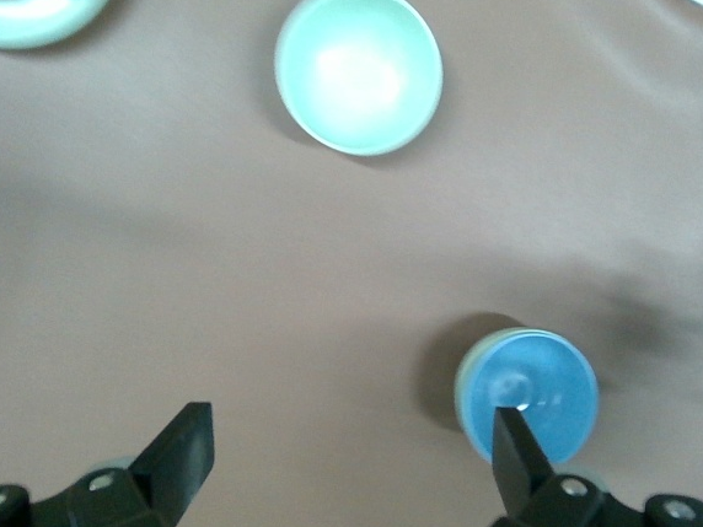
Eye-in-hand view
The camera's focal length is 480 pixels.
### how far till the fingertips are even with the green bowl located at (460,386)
Approximately 29.5 centimeters

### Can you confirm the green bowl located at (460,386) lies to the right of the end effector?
Yes

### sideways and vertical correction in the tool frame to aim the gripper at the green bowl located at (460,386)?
Right: 8.5 centimeters / down: 9.6 centimeters

